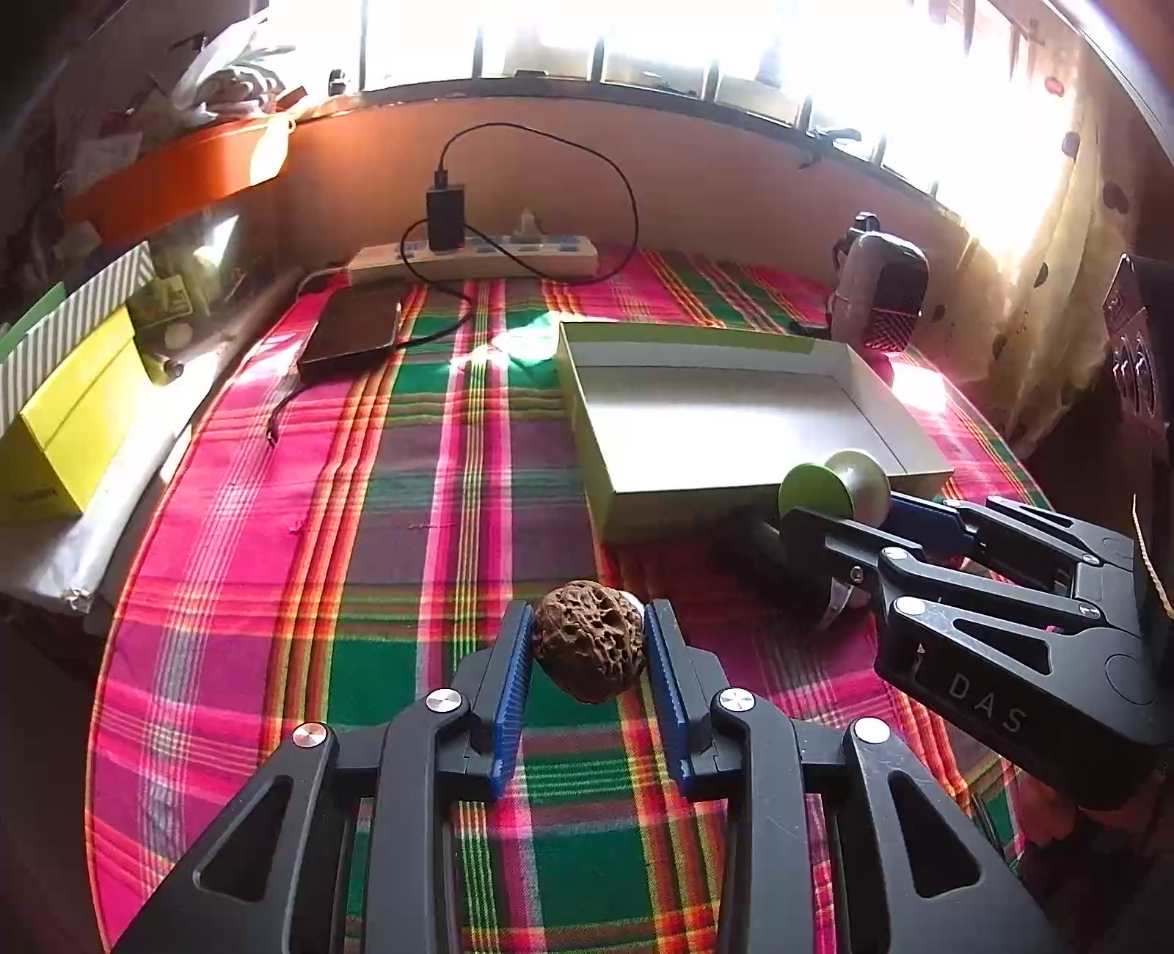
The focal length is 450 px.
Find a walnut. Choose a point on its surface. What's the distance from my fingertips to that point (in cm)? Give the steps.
Where the fingertips would meet: at (585, 616), depth ~ 13.1 cm
Walnut: at (588, 650), depth ~ 9.9 cm
Ahead = object depth - fingertip depth = 9.9 - 13.1 = -3.2 cm
Right of the fingertips ~ 0.1 cm
Down from the fingertips ~ 0.0 cm
Distance = sqrt(ahead**2 + right**2 + down**2) = sqrt((-3.2)**2 + 0.1**2 + 0.0**2) = 3.2 cm
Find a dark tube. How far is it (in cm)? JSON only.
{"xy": [764, 546], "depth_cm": 18.0}
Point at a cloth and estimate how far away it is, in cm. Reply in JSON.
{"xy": [294, 587], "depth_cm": 16.9}
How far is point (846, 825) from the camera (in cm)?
5.2
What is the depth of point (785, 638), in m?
0.180
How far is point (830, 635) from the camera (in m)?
0.182
